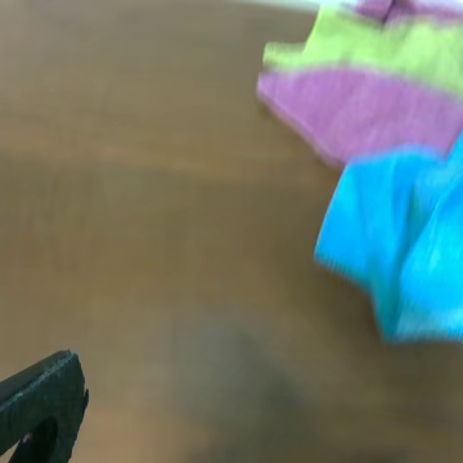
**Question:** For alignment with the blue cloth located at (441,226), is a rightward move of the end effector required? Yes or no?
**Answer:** yes

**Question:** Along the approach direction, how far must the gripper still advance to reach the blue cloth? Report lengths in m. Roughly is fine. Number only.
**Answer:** 0.14

